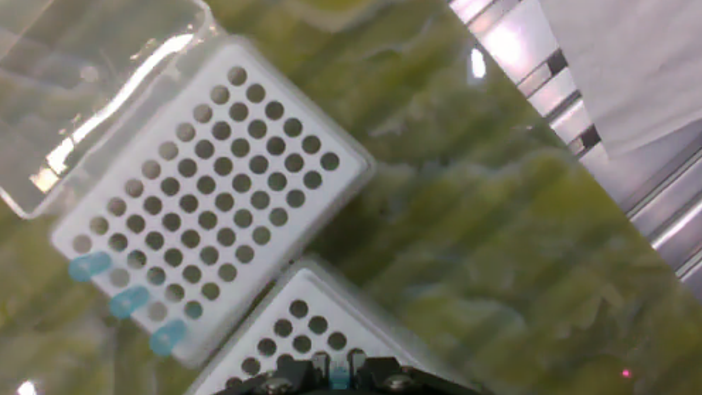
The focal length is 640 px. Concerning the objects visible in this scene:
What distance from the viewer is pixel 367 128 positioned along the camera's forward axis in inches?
12.52

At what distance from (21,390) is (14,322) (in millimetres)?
35

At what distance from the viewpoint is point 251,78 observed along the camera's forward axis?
263mm

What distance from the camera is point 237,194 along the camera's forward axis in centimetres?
26.3

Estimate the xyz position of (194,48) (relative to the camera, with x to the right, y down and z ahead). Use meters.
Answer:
(-0.075, -0.072, 0.308)

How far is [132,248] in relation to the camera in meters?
0.263

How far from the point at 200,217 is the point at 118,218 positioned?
33mm

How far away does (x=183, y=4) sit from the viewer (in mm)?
311

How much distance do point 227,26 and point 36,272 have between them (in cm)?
15.5

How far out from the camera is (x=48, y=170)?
316 mm

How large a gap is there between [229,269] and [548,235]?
0.527 feet

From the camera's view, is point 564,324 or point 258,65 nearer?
point 258,65

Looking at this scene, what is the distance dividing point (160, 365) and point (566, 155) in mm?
230

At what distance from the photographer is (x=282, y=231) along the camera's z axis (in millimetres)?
264

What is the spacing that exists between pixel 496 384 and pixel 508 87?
150 millimetres

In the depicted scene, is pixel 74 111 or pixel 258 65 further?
pixel 74 111

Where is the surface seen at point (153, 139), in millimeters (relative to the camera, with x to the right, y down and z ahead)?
(-81, -24, 263)

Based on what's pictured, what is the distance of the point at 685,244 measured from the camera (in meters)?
0.326

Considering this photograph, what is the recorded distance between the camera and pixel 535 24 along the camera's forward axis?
31.8 cm

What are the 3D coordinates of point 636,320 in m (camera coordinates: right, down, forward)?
(0.144, 0.062, 0.326)

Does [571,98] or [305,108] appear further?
[571,98]
